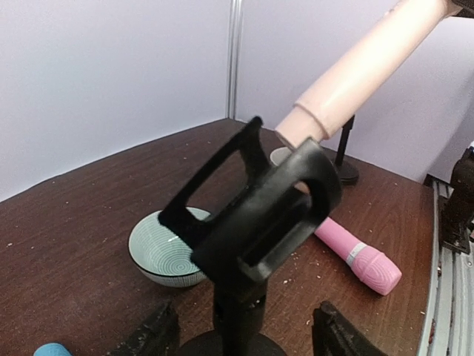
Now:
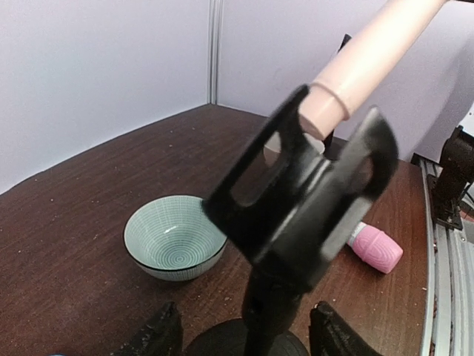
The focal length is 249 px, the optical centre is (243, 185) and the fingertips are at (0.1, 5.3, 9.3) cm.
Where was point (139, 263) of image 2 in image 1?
[141, 268]
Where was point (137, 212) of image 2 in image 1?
[143, 220]
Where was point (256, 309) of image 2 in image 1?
[219, 314]
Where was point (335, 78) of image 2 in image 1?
[315, 98]
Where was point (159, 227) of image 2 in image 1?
[164, 235]
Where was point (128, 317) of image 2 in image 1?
[127, 316]
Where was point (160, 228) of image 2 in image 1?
[164, 237]
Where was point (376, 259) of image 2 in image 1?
[373, 281]
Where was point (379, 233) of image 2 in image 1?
[378, 255]
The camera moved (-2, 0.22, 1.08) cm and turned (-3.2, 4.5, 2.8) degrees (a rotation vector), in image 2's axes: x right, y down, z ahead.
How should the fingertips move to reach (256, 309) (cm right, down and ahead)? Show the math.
Match in image 1: (219, 314)
Lens distortion: significant, but it mostly cancels in the depth
Without the rotation = (219, 314) rotated by (3.2, -4.5, -2.8) degrees = (206, 299)
Disparity in x = 206 − 256 = -50 px
Pixels from centre = 206 − 243 = -37 px
Depth = (focal length × move right − pixels from centre × move ahead) / disparity = (249 × (-2) − (-37) × 1.08) / (-50) = (-498 − (-39.96)) / (-50) = -458.04 / (-50) = 9.2 cm
Right of the camera ≈ 0.5 cm
Down from the camera ≈ 5.0 cm
From the fingertips = (right, down, depth) − fingertips = (0.5, 5.0, 9.2) − (0.1, 5.3, 9.3) = (0.4, -0.3, -0.1) cm
Between the fingers? yes
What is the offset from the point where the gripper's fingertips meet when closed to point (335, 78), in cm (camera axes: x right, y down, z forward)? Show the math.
Match in image 1: (315, 98)
Lens distortion: too large to triangulate
Depth by eye ≈ 12.0 cm
Right of the camera ≈ 5.0 cm
Down from the camera ≈ -5.8 cm
From the fingertips = (right, down, depth) − fingertips = (5.0, -5.8, 12.0) − (0.1, 5.3, 9.3) = (4.9, -11.1, 2.7) cm
Between the fingers? no
